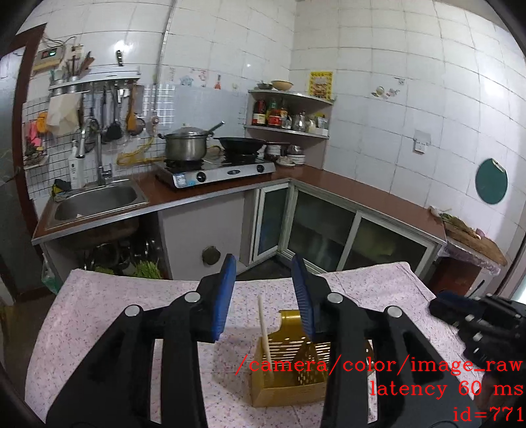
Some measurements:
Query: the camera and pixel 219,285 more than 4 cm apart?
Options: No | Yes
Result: Yes
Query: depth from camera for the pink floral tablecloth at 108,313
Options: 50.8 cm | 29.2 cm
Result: 29.2 cm
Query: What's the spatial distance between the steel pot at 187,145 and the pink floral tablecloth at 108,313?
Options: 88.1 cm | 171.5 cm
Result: 88.1 cm
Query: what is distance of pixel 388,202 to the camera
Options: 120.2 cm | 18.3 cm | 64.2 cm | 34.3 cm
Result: 120.2 cm
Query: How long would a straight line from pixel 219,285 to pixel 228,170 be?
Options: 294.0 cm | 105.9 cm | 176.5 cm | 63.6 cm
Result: 105.9 cm
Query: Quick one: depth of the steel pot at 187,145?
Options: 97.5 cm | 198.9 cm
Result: 97.5 cm
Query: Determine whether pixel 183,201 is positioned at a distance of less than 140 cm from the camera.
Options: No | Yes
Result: Yes
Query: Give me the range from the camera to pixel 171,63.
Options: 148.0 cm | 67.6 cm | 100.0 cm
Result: 100.0 cm
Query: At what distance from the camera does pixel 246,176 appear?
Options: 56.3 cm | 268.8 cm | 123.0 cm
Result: 123.0 cm
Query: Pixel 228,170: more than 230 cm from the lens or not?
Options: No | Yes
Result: No
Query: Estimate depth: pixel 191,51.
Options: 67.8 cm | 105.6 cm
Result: 105.6 cm
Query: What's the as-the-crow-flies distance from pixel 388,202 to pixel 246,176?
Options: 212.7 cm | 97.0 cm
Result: 97.0 cm
